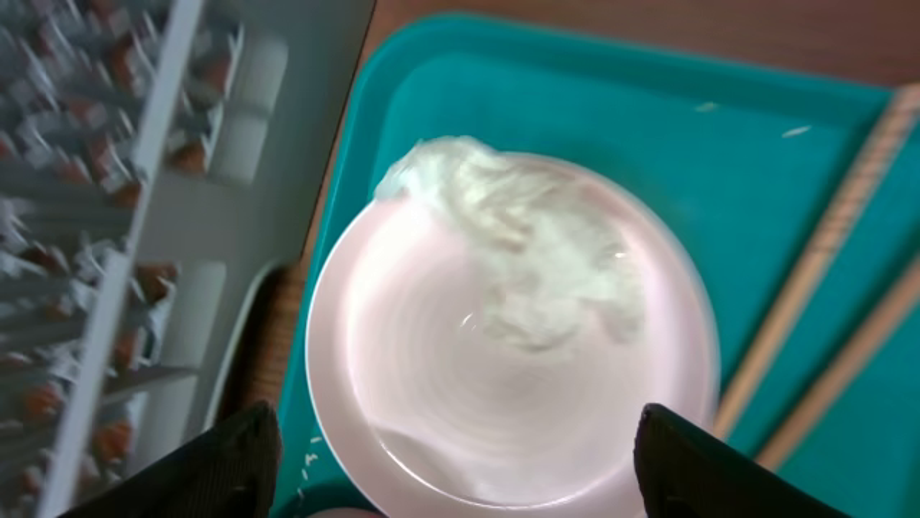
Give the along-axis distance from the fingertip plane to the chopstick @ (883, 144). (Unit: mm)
around 123 mm
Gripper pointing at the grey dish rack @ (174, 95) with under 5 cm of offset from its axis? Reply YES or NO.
NO
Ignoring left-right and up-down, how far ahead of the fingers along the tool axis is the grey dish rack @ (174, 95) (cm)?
around 9.2 cm
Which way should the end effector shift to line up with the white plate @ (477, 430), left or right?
right
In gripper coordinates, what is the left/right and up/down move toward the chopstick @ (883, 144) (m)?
0.176 m to the right; 0.034 m up
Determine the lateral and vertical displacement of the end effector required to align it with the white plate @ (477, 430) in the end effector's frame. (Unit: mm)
10 mm to the right; 106 mm down
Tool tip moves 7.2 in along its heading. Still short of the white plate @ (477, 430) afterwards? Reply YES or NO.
NO
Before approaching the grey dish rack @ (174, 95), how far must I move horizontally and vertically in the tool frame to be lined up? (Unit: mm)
95 mm to the left; 56 mm up
